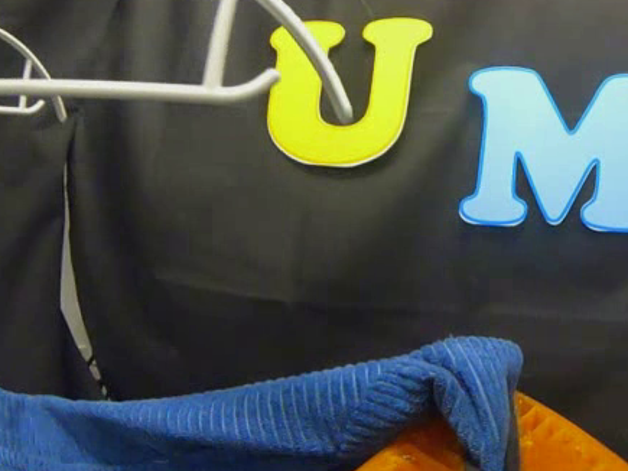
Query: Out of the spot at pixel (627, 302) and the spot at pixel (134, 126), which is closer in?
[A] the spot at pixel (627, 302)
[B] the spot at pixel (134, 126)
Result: A
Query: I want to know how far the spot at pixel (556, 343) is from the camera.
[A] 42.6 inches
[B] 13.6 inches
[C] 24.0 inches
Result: C
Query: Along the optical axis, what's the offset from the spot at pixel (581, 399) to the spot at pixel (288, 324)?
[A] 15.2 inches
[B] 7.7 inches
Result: B
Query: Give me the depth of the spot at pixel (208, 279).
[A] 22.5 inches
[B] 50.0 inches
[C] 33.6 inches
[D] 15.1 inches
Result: C
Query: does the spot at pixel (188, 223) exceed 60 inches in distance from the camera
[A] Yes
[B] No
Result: B
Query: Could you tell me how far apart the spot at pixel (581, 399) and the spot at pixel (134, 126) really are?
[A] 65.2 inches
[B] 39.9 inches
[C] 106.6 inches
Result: B
